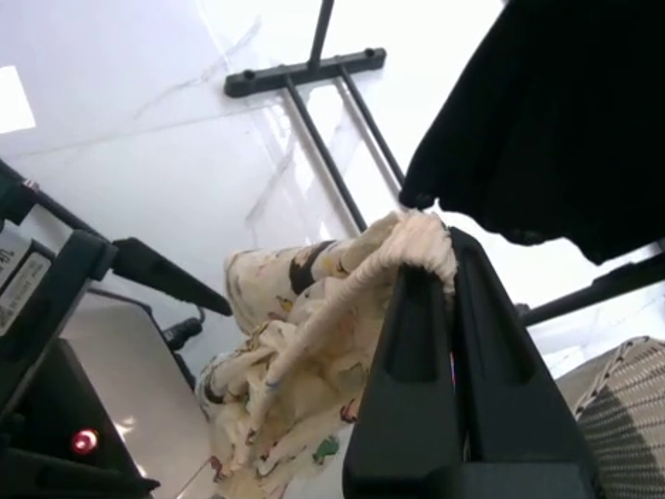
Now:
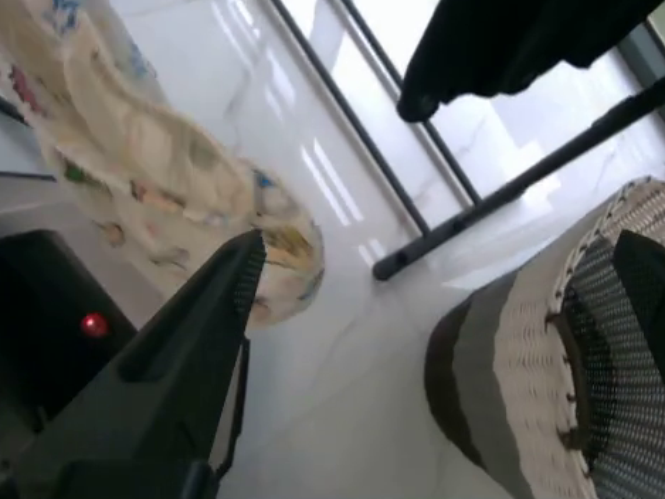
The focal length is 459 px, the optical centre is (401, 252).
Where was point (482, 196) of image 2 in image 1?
hidden
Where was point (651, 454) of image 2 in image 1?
out of view
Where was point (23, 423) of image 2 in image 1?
out of view
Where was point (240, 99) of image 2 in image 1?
[262, 206]
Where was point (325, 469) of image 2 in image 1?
out of view
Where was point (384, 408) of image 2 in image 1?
out of view
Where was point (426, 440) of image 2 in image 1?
out of view
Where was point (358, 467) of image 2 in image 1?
out of view
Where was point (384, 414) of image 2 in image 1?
out of view
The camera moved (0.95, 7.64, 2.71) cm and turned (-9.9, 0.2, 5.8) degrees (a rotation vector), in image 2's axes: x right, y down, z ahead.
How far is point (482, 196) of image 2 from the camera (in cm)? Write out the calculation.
Same point in image 1: hidden, so can't triangulate
Estimated depth ~ 108.5 cm
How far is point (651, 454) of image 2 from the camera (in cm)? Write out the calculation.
Same point in image 1: out of view, so can't triangulate
Estimated depth ~ 75.8 cm
